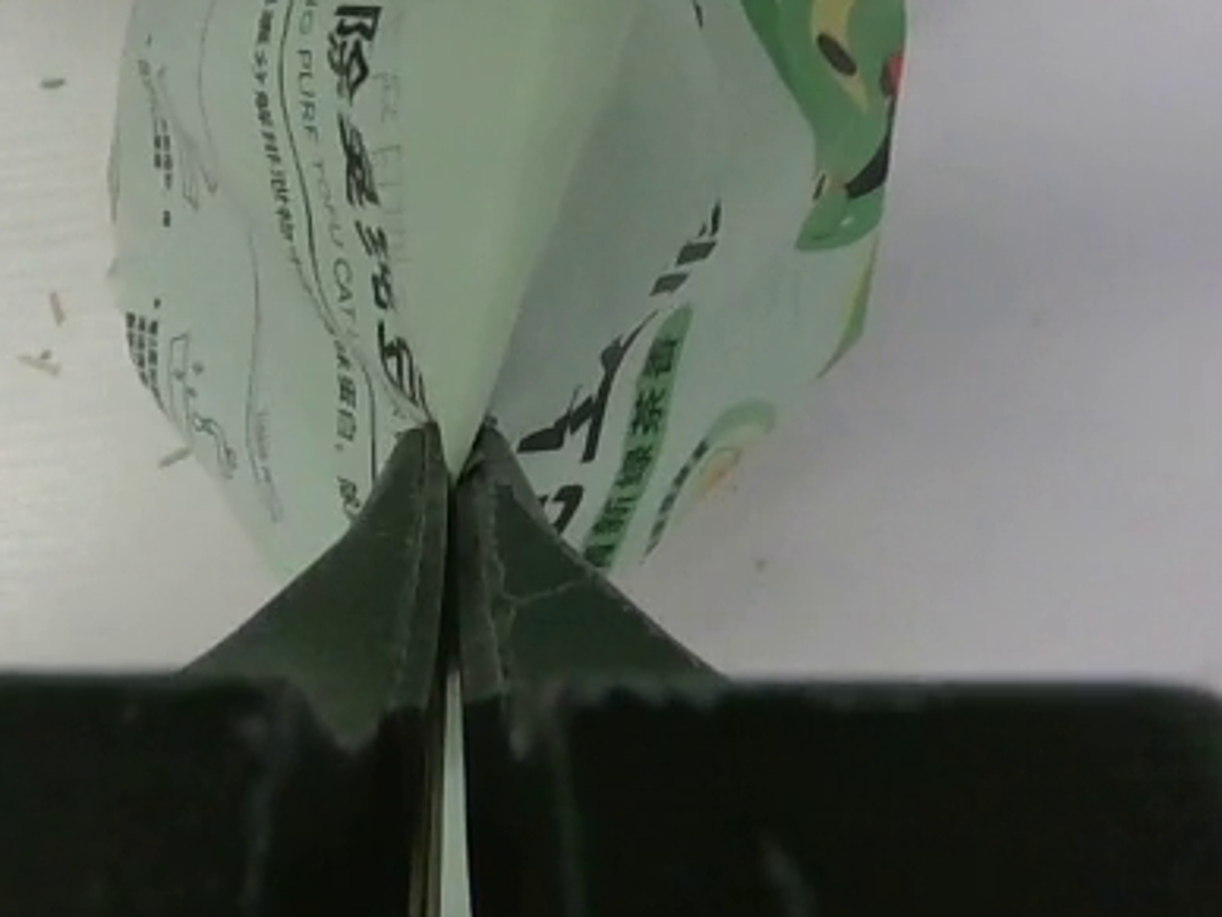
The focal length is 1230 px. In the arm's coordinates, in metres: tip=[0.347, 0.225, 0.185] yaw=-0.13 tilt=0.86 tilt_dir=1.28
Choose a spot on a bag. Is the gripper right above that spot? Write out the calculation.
Bag: pixel (407, 92)
Spot straight below the gripper: (336, 349)
Offset right in the image ≈ -0.008 m (measured parallel to the ground, though from here the point appears right of the landing spot)
Offset up in the image ≈ 0.041 m
Image right, in the arm's axes = (cos(yaw), sin(yaw)) = (cos(-0.13), sin(-0.13)) = (0.992, -0.130)
Image up, in the arm's axes = (-sin(yaw), cos(yaw)) = (0.130, 0.992)
Move = offset right · image right + offset up · image up = -0.008 · (0.992, -0.130) + 0.041 · (0.130, 0.992) = (-0.003, 0.042) m
Goal = tip + move = (0.347, 0.225) + (-0.003, 0.042) = (0.344, 0.267) m
Distance to move = √((-0.003)² + 0.042²) = 0.042 m
Lined up (within 0.02 m)? 0.042 ≥ 0.02, so no
